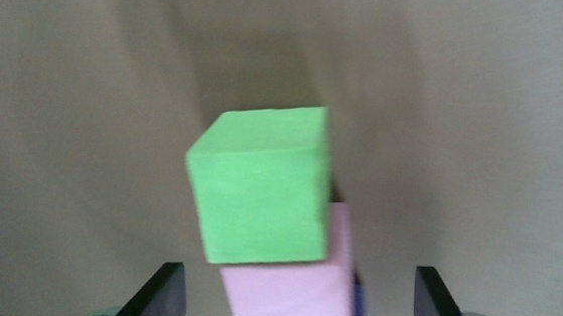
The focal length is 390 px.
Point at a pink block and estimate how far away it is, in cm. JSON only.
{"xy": [287, 305], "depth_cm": 20.2}
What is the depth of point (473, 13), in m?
0.19
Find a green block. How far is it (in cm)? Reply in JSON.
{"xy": [258, 164], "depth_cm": 17.0}
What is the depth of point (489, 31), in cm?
18.8
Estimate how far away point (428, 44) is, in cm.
19.7
